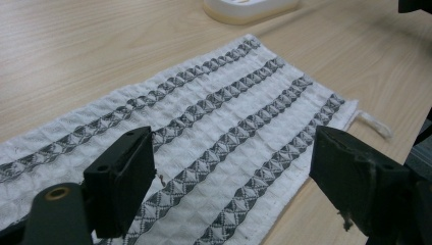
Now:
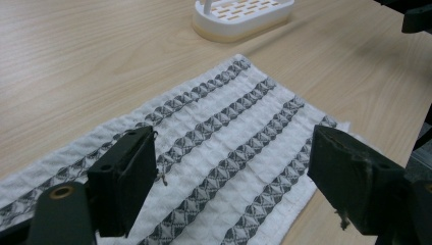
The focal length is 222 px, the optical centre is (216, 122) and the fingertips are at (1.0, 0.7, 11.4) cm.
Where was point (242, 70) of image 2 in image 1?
[252, 48]
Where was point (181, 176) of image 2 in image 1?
[193, 139]
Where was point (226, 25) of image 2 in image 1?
[237, 6]
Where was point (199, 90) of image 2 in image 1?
[210, 64]
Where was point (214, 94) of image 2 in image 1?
[225, 69]
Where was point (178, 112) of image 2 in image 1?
[190, 83]
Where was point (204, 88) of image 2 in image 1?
[215, 63]
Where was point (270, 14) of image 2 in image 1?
[280, 0]
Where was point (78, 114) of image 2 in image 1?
[92, 82]
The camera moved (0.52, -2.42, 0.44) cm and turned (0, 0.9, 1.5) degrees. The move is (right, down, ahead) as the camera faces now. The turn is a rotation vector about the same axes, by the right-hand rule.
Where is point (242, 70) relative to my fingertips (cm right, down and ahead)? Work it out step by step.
Match in image 1: (252, 48)
Lens distortion: small
Without the rotation = (252, 48) rotated by (0, -0.9, -1.5) degrees = (246, 47)
Parallax in y = 47 − 70 = -23 px
Pixels from centre = 47 − 122 = -75 px
Depth = (focal length × move down − pixels from centre × move ahead) / parallax = (222 × (-2.42) − (-75) × 0.44) / (-23) = (-537.24 − (-33)) / (-23) = -504.24 / (-23) = 21.9 cm
Right of the camera = (x − centre x) × depth / focal length = (242 − 216) × 21.9 / 222 = 2.6 cm
Down from the camera = (y − centre y) × depth / focal length = (70 − 122) × 21.9 / 222 = -5.1 cm
From the fingertips = (right, down, depth) − fingertips = (2.6, -5.1, 21.9) − (1.0, 0.7, 11.4) = (1.6, -5.8, 10.5) cm
Would closing now pinch that exact spot? no
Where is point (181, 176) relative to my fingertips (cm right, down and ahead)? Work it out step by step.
Match in image 1: (193, 139)
Lens distortion: small
Without the rotation = (193, 139) rotated by (0, -0.9, -1.5) degrees = (190, 140)
Parallax in y = 140 − 176 = -36 px
Pixels from centre = 140 − 122 = 18 px
Depth = (focal length × move down − pixels from centre × move ahead) / parallax = (222 × (-2.42) − 18 × 0.44) / (-36) = (-537.24 − 7.92) / (-36) = -545.16 / (-36) = 15.1 cm
Right of the camera = (x − centre x) × depth / focal length = (181 − 216) × 15.1 / 222 = -2.4 cm
Down from the camera = (y − centre y) × depth / focal length = (176 − 122) × 15.1 / 222 = 3.7 cm
From the fingertips = (right, down, depth) − fingertips = (-2.4, 3.7, 15.1) − (1.0, 0.7, 11.4) = (-3.4, 3.0, 3.7) cm
Would closing now pinch that exact spot? no
